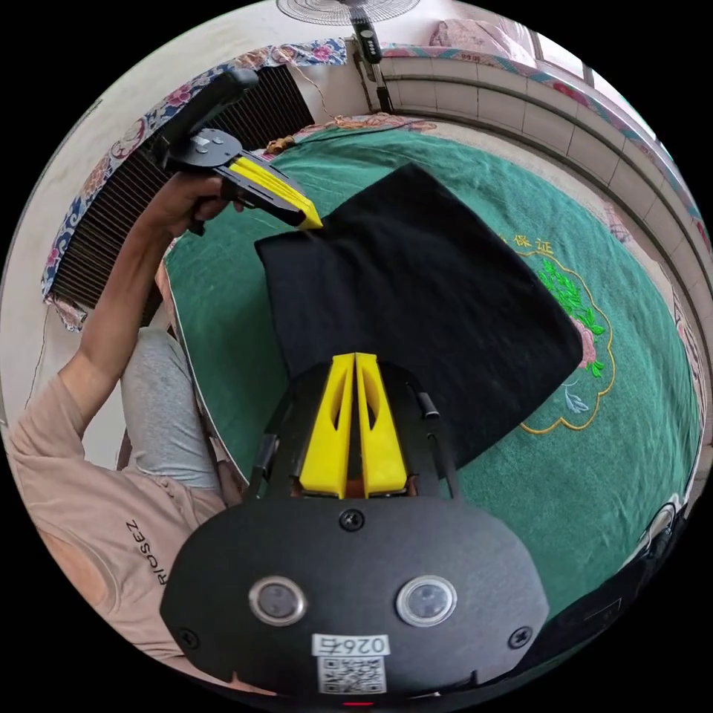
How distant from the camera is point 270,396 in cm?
50.2
